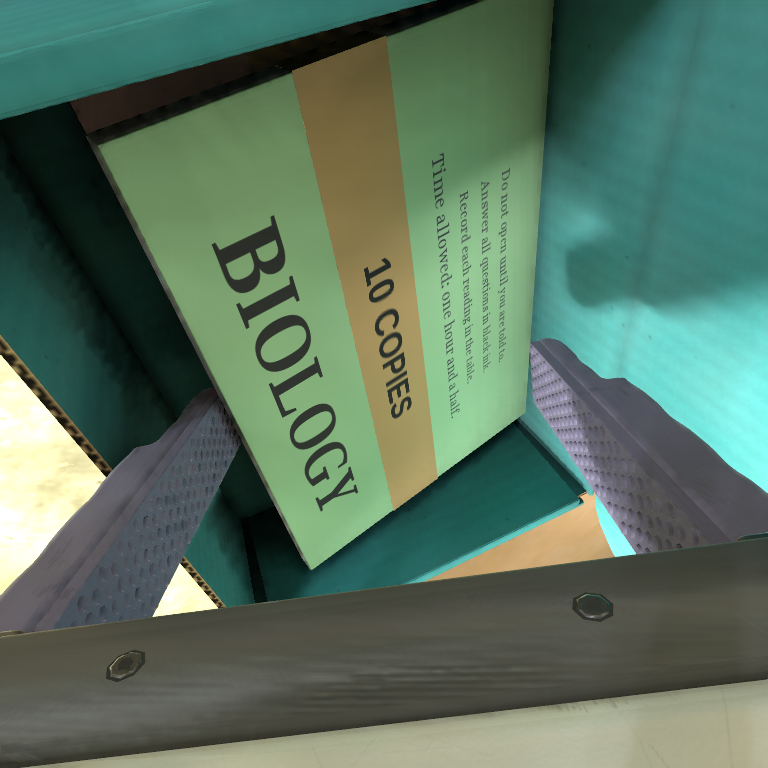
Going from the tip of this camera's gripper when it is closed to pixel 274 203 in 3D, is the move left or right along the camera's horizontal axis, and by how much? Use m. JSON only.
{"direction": "left", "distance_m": 0.030}

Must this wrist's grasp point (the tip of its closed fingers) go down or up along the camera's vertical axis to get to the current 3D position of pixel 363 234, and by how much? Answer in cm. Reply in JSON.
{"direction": "up", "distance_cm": 5.2}

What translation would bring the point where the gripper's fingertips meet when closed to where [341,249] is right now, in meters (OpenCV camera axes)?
(-0.012, -0.047, -0.027)

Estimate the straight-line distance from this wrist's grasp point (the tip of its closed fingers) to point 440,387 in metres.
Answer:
0.056

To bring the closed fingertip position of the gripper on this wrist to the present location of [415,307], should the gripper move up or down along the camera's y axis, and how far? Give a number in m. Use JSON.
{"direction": "up", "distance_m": 0.033}

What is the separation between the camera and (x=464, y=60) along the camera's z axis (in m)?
0.171

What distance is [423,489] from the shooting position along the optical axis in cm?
31.1

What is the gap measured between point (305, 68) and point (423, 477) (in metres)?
0.201

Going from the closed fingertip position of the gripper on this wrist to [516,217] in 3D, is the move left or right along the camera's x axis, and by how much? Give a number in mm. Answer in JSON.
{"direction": "right", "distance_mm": 54}

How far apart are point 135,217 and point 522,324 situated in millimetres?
185

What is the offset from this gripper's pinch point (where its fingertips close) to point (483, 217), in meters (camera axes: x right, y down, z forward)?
(0.039, -0.067, 0.006)

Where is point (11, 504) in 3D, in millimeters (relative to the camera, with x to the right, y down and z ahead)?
(-809, 262, 1222)

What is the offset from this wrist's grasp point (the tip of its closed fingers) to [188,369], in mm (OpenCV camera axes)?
(-81, -10, 29)

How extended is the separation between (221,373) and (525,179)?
0.136 meters

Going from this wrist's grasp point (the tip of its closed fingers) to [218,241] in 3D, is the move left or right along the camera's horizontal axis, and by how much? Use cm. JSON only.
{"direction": "left", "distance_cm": 4.4}

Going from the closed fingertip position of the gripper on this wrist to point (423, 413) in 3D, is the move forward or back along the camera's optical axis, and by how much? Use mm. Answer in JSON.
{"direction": "forward", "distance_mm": 52}

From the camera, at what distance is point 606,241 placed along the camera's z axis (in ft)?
0.677

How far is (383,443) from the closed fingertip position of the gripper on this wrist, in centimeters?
5.1

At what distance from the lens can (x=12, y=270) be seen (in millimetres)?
139

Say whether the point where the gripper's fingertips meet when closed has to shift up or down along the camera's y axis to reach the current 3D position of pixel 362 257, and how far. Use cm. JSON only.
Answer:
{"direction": "up", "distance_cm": 4.6}
